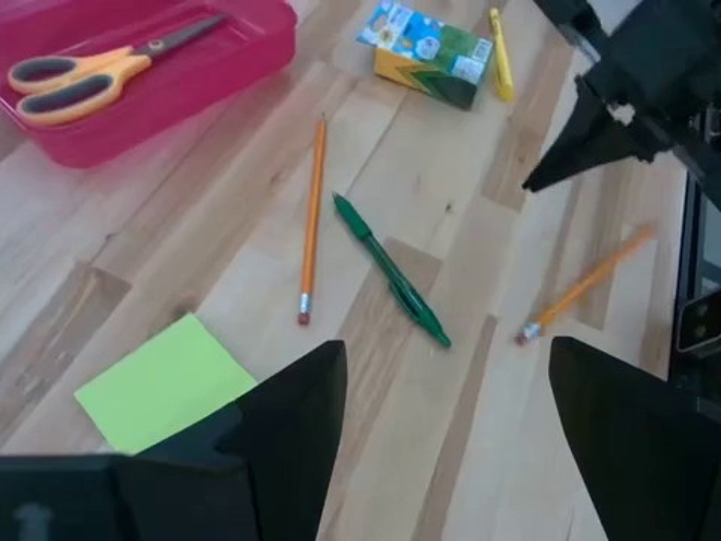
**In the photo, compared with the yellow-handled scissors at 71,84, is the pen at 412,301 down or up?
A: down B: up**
A: down

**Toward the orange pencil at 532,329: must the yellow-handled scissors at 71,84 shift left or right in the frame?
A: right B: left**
A: right

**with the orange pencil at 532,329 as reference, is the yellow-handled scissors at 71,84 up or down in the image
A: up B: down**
A: up

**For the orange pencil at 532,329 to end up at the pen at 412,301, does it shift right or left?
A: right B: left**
B: left

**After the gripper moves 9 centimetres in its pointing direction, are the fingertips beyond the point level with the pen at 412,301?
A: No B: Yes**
A: No

